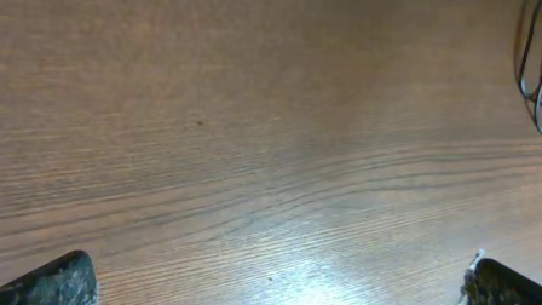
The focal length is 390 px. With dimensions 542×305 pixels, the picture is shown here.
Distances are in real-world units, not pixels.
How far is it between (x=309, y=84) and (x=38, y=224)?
6.38 inches

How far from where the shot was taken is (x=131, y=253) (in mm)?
209

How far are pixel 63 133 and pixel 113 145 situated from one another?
2.2 cm

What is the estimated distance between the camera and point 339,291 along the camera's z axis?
0.278m

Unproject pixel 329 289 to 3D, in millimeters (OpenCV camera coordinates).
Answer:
(41, 95, 274)

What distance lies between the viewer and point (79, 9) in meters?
0.182

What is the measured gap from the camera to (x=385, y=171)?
28.3cm

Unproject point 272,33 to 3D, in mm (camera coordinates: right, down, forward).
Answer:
(1, -70, 228)

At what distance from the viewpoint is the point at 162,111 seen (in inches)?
8.10

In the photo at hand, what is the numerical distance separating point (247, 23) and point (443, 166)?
19.7 cm

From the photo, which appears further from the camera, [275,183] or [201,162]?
[275,183]

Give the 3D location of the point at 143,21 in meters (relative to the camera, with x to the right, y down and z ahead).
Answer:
(-0.063, -0.065, 0.196)

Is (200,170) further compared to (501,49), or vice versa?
(501,49)

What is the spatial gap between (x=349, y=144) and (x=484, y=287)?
178 millimetres

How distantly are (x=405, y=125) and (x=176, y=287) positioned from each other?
19.1 cm

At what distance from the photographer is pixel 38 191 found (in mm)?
185

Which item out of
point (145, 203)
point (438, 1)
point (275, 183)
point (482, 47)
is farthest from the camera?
point (482, 47)

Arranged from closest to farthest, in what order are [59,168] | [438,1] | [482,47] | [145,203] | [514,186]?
1. [59,168]
2. [145,203]
3. [438,1]
4. [482,47]
5. [514,186]

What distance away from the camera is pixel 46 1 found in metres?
0.176

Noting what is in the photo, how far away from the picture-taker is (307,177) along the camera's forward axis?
0.829ft

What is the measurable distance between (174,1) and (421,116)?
195mm

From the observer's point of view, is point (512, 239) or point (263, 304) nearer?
point (263, 304)

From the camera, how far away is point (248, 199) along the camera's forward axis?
23.5 centimetres
